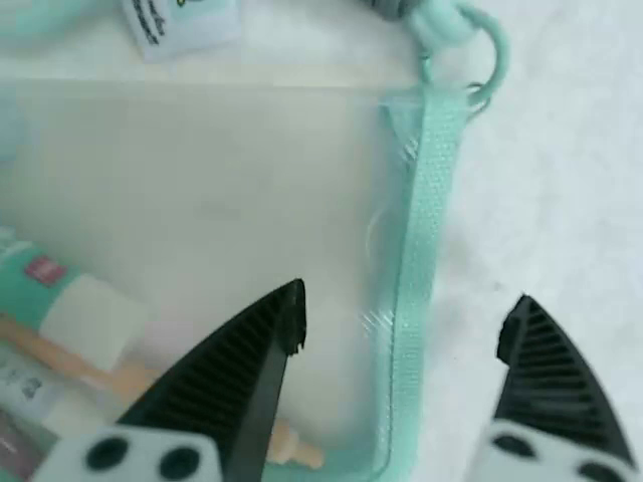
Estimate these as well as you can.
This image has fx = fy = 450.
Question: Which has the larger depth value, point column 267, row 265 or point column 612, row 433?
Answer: Point column 267, row 265.

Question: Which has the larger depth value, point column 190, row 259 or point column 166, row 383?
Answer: Point column 190, row 259.

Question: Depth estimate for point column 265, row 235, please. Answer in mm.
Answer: Approximately 174 millimetres.

